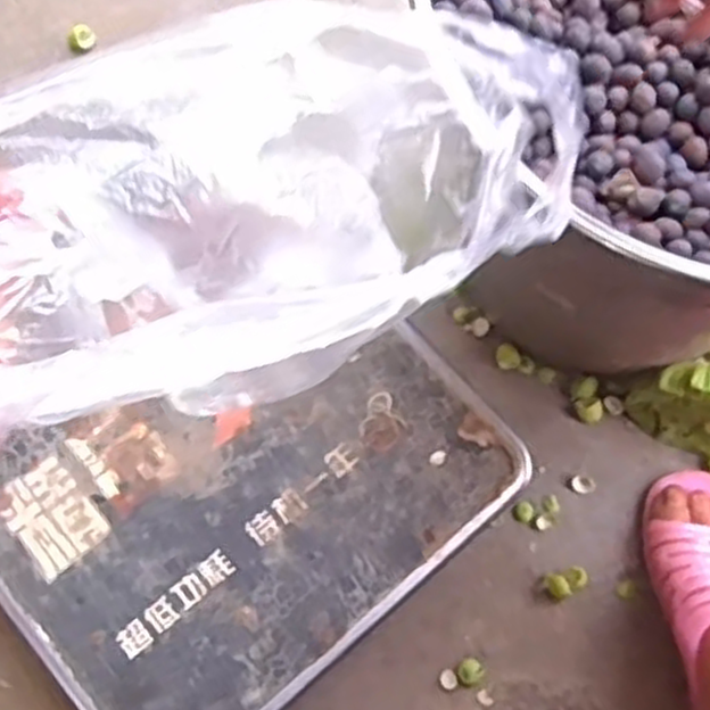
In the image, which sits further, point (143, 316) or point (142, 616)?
point (142, 616)

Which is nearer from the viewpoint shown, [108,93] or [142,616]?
[108,93]

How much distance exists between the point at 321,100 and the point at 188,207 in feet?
0.20

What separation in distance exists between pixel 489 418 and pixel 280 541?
15.4cm

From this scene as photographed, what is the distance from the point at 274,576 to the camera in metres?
0.54

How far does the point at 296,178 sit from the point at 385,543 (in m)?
0.32

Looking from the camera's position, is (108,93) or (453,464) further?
(453,464)

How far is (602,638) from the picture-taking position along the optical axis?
0.62 metres

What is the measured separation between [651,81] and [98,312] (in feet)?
1.04

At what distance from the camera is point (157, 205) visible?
26.6cm

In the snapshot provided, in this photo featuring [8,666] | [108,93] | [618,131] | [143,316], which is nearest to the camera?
[108,93]

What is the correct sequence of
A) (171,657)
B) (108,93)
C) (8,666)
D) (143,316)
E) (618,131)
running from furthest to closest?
(8,666) → (171,657) → (618,131) → (143,316) → (108,93)

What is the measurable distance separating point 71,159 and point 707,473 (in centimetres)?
53.4

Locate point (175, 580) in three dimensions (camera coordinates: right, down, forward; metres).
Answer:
(-0.112, 0.141, 0.544)

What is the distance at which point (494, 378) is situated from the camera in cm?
67.6

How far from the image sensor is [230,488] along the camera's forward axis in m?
0.56

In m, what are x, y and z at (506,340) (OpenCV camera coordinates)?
(0.115, -0.010, 0.685)

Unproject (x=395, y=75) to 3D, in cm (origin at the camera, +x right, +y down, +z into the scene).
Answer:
(1.5, -10.4, 33.8)

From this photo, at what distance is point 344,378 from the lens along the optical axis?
1.903 ft

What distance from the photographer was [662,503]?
0.64 m

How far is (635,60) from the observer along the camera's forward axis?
477mm

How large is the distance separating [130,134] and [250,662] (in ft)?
1.19

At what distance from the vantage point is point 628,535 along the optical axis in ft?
2.12
